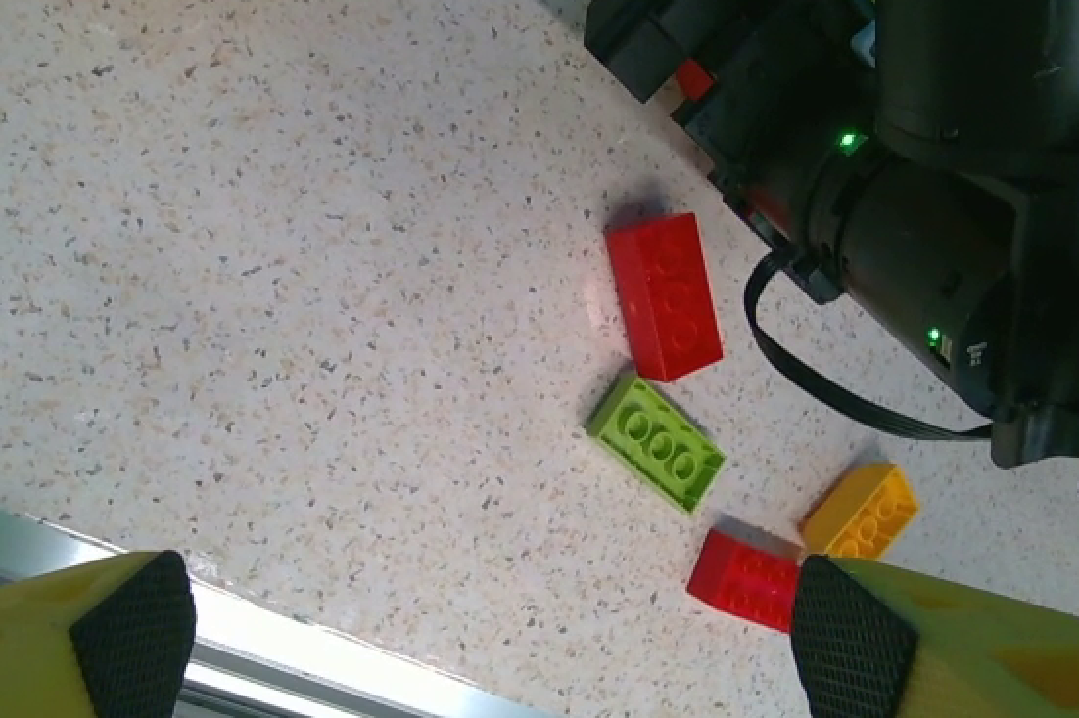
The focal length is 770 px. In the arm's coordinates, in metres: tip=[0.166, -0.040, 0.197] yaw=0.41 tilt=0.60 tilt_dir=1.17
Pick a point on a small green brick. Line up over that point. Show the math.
Small green brick: at (635, 423)
Spot straight below the gripper: (251, 378)
Error right in the picture ~ 0.155 m
Error up in the picture ~ -0.028 m
Picture right, in the arm's axes = (cos(yaw), sin(yaw)) = (cos(0.41), sin(0.41)) = (0.917, 0.399)
Picture up, in the arm's axes = (-sin(yaw), cos(yaw)) = (-0.399, 0.917)
Move = error right * picture right + error up * picture up = 0.155 * (0.917, 0.399) + (-0.028) * (-0.399, 0.917) = (0.153, 0.036) m
New position = tip + move = (0.166, -0.040) + (0.153, 0.036) = (0.319, -0.004) m
Length of the move = sqrt(0.153**2 + 0.036**2) = 0.157 m
Lined up before moving (within 0.02 m)? 0.157 >= 0.02, so no
